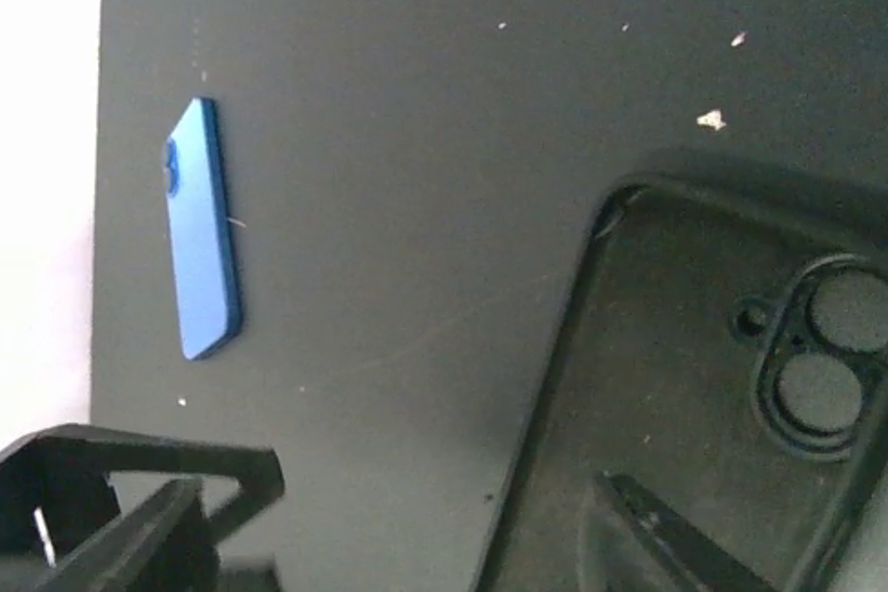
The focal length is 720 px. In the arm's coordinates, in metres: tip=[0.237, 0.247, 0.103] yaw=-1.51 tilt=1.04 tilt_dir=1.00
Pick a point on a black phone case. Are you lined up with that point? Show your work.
Black phone case: pixel (657, 392)
Spot straight below the gripper: (765, 443)
Offset right in the image ≈ -0.025 m
Offset up in the image ≈ 0.010 m
Image right, in the arm's axes = (cos(yaw), sin(yaw)) = (cos(-1.51), sin(-1.51)) = (0.061, -0.998)
Image up, in the arm's axes = (-sin(yaw), cos(yaw)) = (0.998, 0.061)
Move = offset right × image right + offset up × image up = -0.025 × (0.061, -0.998) + 0.010 × (0.998, 0.061) = (0.008, 0.026) m
Target = tip + move = (0.237, 0.247) + (0.008, 0.026) = (0.245, 0.273) m
Distance to move = √(0.008² + 0.026²) = 0.027 m
Lined up (within 0.02 m)? 0.027 ≥ 0.02, so no
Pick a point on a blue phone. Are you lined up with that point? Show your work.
Blue phone: pixel (195, 190)
Spot straight below the gripper: (765, 443)
Offset right in the image ≈ -0.318 m
Offset up in the image ≈ 0.106 m
Image right, in the arm's axes = (cos(yaw), sin(yaw)) = (cos(-1.51), sin(-1.51)) = (0.061, -0.998)
Image up, in the arm's axes = (-sin(yaw), cos(yaw)) = (0.998, 0.061)
Move = offset right × image right + offset up × image up = -0.318 × (0.061, -0.998) + 0.106 × (0.998, 0.061) = (0.086, 0.324) m
Target = tip + move = (0.237, 0.247) + (0.086, 0.324) = (0.323, 0.571) m
Distance to move = √(0.086² + 0.324²) = 0.335 m
Lined up (within 0.02 m)? 0.335 ≥ 0.02, so no
